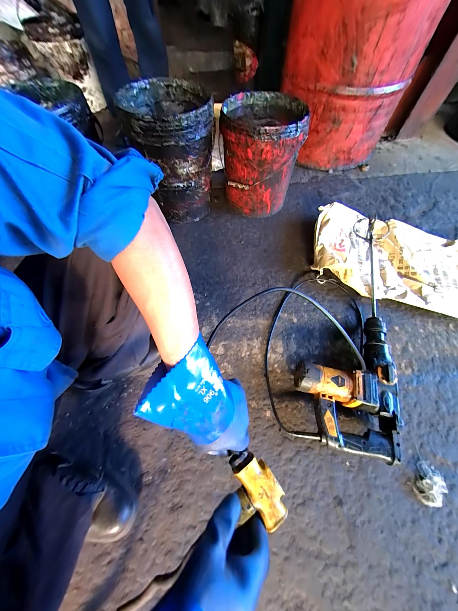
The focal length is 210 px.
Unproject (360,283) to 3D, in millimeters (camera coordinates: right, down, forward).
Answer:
(452, -76, 735)

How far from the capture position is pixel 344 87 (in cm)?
88.9

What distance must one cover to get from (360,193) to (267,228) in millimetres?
562

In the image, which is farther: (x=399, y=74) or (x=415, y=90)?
(x=415, y=90)

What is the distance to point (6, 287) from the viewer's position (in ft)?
0.704

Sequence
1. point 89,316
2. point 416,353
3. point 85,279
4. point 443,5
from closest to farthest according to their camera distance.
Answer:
point 85,279 < point 89,316 < point 416,353 < point 443,5

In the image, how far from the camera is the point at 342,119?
953mm

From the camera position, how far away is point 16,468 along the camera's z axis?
0.217m

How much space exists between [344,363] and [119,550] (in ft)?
2.310

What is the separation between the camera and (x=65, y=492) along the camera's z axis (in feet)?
1.370

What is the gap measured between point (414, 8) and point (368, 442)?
4.454ft

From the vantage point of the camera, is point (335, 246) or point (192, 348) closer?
point (192, 348)

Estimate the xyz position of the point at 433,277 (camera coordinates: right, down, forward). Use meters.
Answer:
(0.756, -0.104, 0.794)

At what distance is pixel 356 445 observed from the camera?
498 mm

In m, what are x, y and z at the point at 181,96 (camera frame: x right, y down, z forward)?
(-0.173, -0.762, 0.783)

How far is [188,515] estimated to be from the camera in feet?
1.601

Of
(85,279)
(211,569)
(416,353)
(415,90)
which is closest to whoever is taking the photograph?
(211,569)

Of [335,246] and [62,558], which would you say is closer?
[62,558]

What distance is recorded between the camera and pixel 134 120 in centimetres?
62.1

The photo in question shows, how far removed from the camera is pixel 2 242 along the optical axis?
7.16 inches

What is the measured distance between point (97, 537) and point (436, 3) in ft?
6.000

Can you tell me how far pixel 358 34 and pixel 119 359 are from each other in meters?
1.318

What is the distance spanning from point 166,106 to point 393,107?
102.0cm
